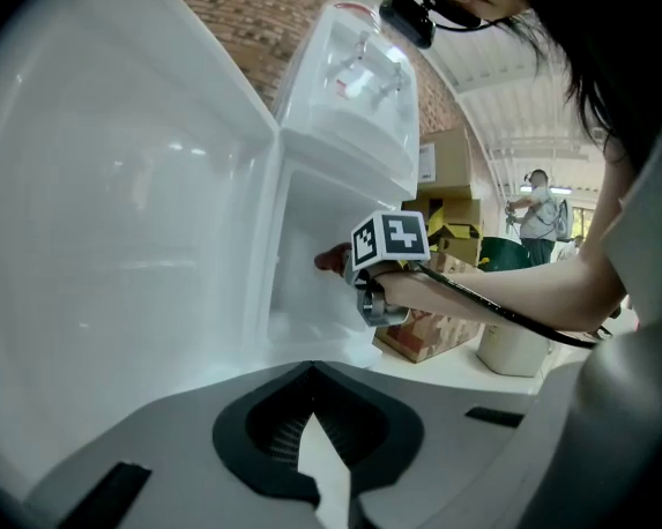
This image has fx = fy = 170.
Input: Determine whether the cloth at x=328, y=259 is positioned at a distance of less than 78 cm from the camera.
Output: Yes.
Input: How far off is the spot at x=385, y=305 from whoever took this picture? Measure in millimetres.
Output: Approx. 267 mm.
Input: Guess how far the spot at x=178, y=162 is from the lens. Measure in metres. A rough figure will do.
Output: Approx. 0.11 m.
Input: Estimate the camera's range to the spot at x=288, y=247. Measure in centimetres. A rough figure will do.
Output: Approx. 42 cm.
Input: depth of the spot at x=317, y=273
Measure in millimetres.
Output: Approx. 483 mm.
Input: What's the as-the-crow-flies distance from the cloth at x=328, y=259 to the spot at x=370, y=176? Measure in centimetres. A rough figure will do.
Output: Approx. 20 cm.
